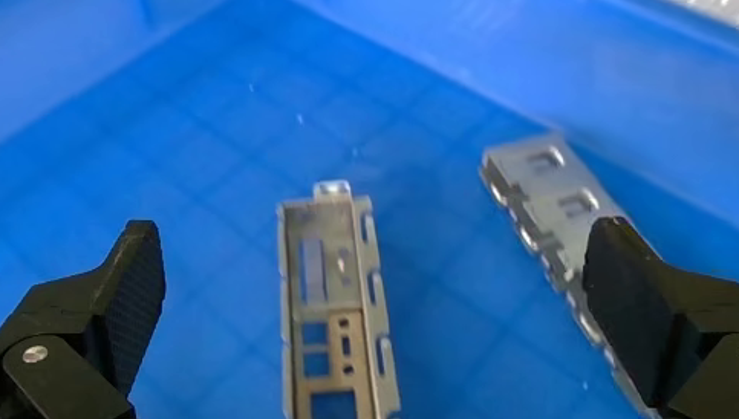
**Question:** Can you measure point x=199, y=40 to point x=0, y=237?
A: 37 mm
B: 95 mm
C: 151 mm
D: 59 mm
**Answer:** C

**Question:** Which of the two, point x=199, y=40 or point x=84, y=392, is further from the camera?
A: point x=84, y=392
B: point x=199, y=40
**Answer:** B

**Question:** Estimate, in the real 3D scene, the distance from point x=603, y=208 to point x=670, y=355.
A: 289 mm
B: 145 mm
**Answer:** B

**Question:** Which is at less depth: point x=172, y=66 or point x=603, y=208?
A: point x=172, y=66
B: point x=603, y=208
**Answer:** B

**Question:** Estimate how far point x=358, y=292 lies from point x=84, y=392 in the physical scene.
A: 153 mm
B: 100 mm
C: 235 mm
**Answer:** A

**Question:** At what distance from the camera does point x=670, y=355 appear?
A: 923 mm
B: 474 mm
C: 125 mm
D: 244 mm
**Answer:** C

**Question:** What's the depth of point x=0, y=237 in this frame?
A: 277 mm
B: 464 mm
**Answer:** A

